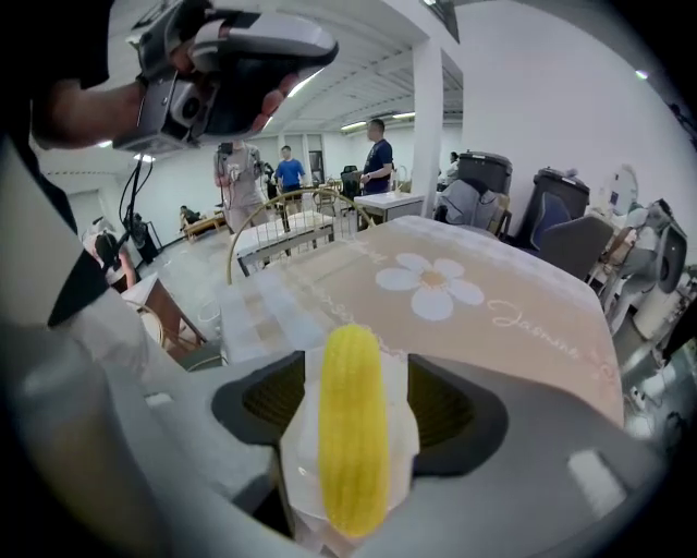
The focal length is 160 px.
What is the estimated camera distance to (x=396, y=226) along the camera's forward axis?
0.476m

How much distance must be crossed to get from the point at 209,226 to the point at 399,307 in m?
5.124

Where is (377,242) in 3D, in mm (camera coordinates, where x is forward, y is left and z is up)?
(389, -58, 76)

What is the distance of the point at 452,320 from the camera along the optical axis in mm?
192

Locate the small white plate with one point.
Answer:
(294, 458)

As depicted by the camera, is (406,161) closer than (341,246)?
No

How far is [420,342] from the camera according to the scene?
17.2cm

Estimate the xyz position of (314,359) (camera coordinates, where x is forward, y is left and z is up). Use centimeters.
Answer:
(15.9, 4.2, -9.0)

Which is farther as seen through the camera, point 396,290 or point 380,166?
point 380,166

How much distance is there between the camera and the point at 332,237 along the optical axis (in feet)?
4.009

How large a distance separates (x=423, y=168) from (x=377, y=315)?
1.972 m

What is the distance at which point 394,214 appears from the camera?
1.565 metres

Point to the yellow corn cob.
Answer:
(351, 435)

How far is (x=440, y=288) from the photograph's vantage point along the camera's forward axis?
246 millimetres

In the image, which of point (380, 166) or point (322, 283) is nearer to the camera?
point (322, 283)

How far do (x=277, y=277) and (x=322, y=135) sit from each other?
690.8 centimetres

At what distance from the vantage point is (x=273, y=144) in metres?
4.439

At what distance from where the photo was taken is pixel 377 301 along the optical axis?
231 millimetres

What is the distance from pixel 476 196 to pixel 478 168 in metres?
0.626
